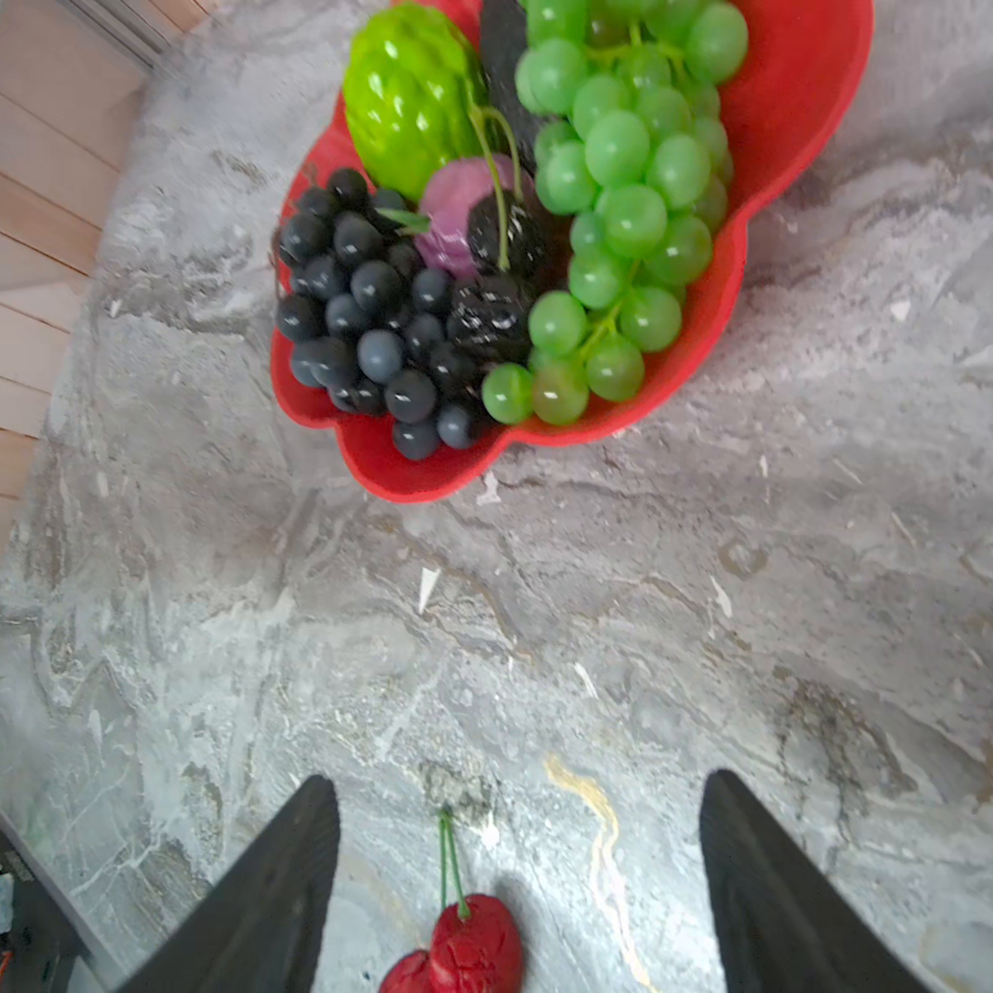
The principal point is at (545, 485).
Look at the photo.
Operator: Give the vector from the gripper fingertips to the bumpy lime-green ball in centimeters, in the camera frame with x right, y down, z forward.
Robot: (-3.9, -19.9, 12.4)
